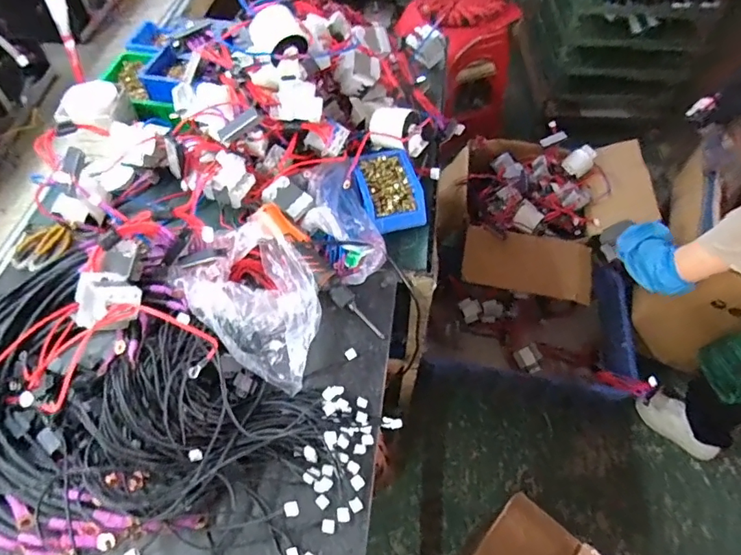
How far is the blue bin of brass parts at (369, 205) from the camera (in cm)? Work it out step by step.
Edge pixels: (377, 150), (403, 230)
Physical size ≈ 15.9 cm
Size in pixels = √((403 − 377)² + (230 − 150)²) = 84 px
Focal length ≈ 480 px
Distance = focal length × physical size / size in pixels = 480 × 15.9 / 84 = 90.9 cm
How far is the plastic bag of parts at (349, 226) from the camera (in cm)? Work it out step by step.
Edge pixels: (314, 169), (363, 283)
Physical size ≈ 21.9 cm
Size in pixels = √((363 − 314)² + (283 − 169)²) = 124 px
Distance = focal length × physical size / size in pixels = 480 × 21.9 / 124 = 84.8 cm
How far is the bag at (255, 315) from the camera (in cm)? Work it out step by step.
Edge pixels: (182, 265), (290, 394)
Physical size ≈ 26.5 cm
Size in pixels = √((290 − 182)² + (394 − 265)²) = 168 px
Distance = focal length × physical size / size in pixels = 480 × 26.5 / 168 = 75.7 cm
